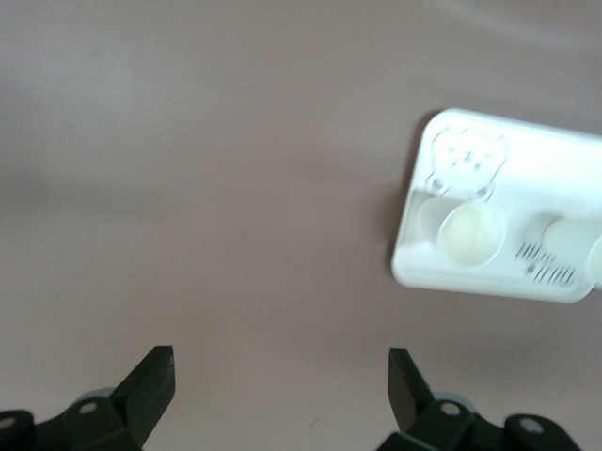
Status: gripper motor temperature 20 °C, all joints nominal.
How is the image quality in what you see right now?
The image is a bit soft, with dull lighting and bright patches on the white items.
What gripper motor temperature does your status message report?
20 °C
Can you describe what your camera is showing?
A white tray with a cartoon animal drawing and white cups on it sits on a plain greyish-beige surface, with my two black gripper fingers visible at the bottom.
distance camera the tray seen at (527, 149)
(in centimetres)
45.3 centimeters
